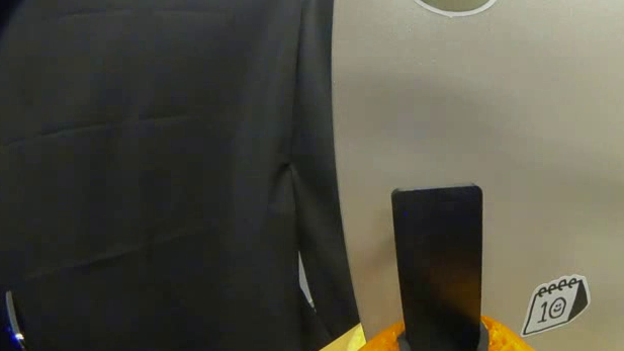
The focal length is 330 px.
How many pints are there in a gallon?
Eight pints.
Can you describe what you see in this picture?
A dark, flat rectangular object stands at the bottom between orange parts, with black fabric on the left and a pale grey-beige surface with a small sticker on the right.
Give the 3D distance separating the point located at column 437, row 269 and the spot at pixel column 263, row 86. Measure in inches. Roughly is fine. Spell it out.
Twenty-seven inches.
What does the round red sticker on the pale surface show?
The sticker is black and white, not round and red; it shows a calendar page.
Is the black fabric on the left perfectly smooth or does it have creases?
It has some creases and folds in it.
